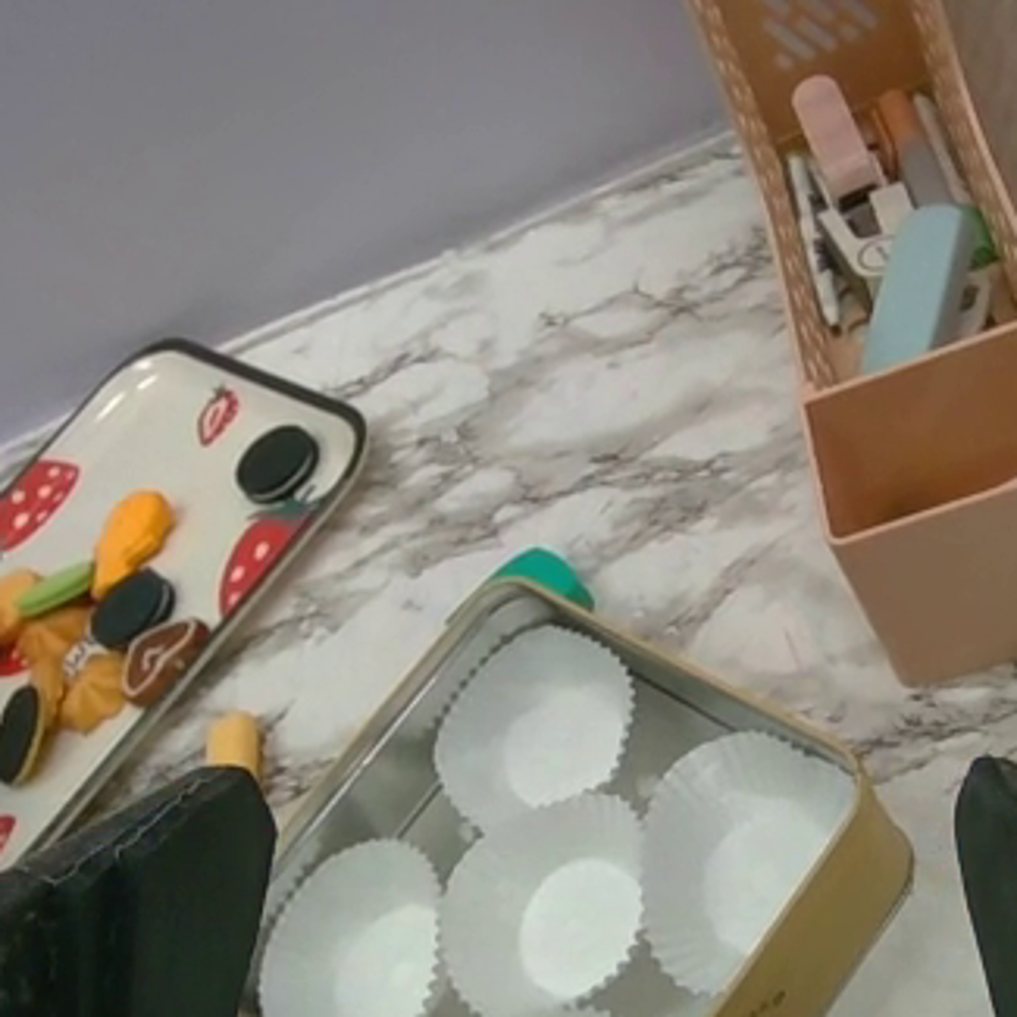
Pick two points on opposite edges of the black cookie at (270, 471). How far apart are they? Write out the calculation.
Real size: about 4.6 cm
Opposite edges: (246, 496), (308, 434)
Apparent size = sqrt((308 - 246)^2 + (496 - 434)^2) = 88 px
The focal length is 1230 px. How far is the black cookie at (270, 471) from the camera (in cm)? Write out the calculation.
Depth = focal length * real size / apparent size = 1230 * 4.6 / 88 = 64.3 cm
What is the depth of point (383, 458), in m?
0.628
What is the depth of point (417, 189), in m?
0.686
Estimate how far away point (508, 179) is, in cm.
68.6
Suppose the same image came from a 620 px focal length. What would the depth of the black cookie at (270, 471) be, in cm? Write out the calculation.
Depth = focal length * real size / apparent size = 620 * 4.6 / 88 = 32.4 cm
